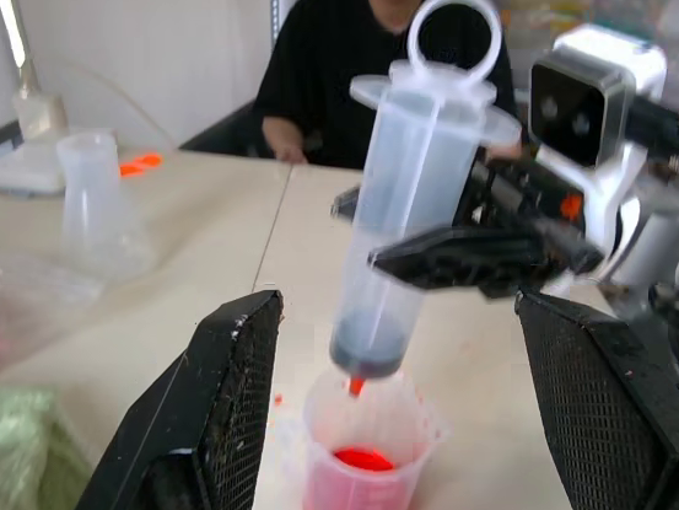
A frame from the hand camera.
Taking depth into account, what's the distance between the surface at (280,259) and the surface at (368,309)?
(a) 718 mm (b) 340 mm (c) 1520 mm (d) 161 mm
b
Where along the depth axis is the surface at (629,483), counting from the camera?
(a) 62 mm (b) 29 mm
a
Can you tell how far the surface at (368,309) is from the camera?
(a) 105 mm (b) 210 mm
b
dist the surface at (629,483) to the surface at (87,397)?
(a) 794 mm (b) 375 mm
b
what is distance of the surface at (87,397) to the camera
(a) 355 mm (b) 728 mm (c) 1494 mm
a
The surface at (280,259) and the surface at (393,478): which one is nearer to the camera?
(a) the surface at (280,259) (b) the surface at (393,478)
b
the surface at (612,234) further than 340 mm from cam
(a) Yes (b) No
b
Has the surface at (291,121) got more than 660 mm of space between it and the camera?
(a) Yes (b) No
a
